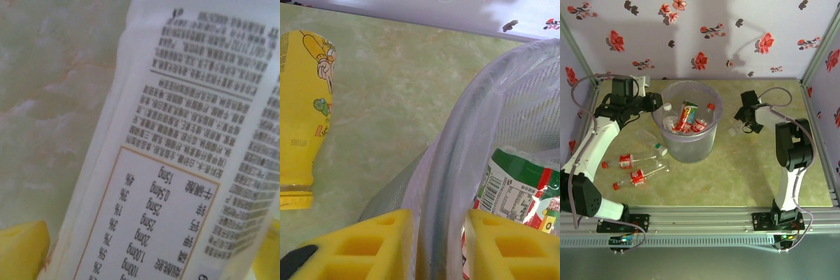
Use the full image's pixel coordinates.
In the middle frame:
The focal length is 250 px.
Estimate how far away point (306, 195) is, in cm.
27.2
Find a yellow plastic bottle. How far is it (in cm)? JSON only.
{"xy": [296, 115], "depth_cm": 27.3}
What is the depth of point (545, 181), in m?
0.171
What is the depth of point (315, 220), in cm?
29.7
